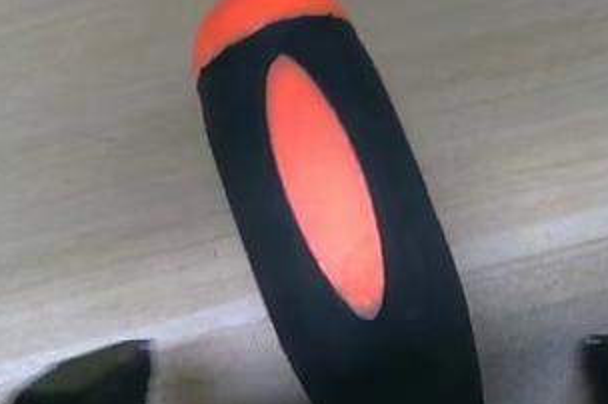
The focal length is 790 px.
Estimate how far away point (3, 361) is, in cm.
11.5
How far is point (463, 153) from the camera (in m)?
0.11
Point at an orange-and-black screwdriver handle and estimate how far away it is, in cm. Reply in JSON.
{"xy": [325, 189], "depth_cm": 9.5}
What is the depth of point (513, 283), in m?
0.11
